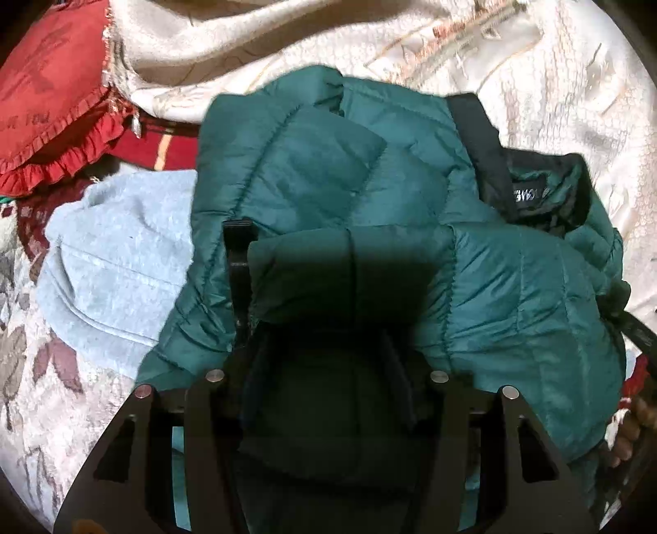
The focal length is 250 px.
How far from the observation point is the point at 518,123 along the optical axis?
0.161 meters

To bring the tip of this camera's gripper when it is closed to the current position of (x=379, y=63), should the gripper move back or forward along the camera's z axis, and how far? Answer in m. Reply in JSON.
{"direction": "forward", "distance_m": 0.032}

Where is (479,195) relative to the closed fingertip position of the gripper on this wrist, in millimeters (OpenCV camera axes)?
(108, -87, 19)

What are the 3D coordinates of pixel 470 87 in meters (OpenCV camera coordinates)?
(0.132, -0.166, 0.158)

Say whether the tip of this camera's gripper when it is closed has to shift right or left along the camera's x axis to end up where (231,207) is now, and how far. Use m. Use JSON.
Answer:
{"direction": "left", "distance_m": 0.043}

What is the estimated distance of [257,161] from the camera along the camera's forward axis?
4.35 inches

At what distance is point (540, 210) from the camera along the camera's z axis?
0.487ft

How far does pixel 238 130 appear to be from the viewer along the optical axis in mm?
115

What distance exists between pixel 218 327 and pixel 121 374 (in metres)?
0.088

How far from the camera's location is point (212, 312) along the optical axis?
0.351ft

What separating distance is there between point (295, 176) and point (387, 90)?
0.332 feet

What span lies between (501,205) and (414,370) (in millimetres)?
142

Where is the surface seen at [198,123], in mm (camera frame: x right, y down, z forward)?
(-118, -135, 184)

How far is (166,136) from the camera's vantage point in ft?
0.669

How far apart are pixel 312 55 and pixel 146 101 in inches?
6.56

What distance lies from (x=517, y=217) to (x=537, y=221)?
29 millimetres

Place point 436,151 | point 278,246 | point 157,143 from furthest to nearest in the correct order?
point 157,143 > point 436,151 > point 278,246

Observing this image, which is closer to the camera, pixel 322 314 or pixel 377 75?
pixel 322 314

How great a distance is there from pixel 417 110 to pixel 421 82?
4.9 centimetres

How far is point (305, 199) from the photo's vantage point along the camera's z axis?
110mm

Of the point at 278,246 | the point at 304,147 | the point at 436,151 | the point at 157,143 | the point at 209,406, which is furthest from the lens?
the point at 157,143

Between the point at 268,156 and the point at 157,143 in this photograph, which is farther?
the point at 157,143

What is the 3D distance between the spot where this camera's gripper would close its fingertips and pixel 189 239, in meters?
0.115

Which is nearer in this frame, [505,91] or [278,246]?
[278,246]

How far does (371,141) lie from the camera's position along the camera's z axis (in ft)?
0.404

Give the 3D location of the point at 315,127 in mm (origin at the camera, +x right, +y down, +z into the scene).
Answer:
(-5, -74, 116)

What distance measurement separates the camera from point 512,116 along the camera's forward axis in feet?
0.525
